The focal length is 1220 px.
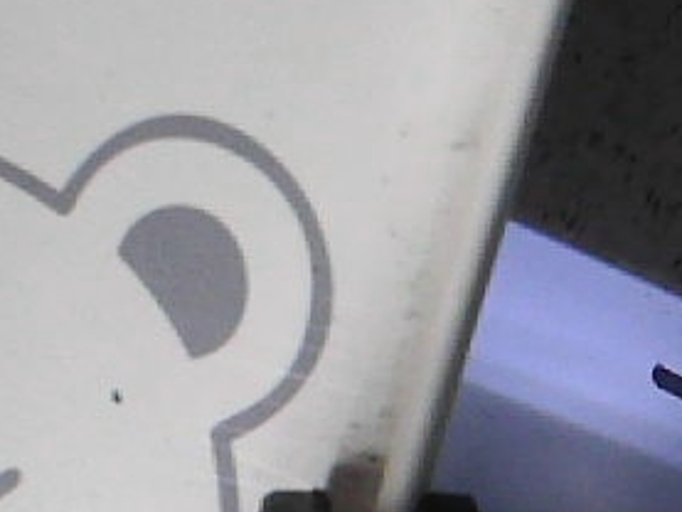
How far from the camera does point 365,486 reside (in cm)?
12.7

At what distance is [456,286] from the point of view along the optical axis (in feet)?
0.381

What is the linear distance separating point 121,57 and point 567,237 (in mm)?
132

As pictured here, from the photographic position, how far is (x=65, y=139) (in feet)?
0.459

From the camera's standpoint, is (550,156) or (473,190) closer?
(473,190)

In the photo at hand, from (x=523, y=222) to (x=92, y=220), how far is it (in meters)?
0.127

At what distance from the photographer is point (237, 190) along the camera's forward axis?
0.132 metres

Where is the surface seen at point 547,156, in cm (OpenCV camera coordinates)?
(4.2, -2.0, 24.9)

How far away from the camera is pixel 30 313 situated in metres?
0.143

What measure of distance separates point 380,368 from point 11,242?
48mm

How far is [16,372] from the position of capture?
144 mm

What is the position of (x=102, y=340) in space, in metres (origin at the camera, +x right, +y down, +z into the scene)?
(-0.027, 0.010, 0.139)

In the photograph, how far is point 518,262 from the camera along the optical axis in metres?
0.255

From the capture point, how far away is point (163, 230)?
136 mm

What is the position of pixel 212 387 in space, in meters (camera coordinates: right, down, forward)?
(-0.014, 0.015, 0.134)

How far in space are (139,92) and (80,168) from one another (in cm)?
1.1

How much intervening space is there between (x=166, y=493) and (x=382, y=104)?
0.050m

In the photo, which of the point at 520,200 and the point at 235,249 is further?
the point at 520,200

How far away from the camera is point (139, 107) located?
0.447 feet
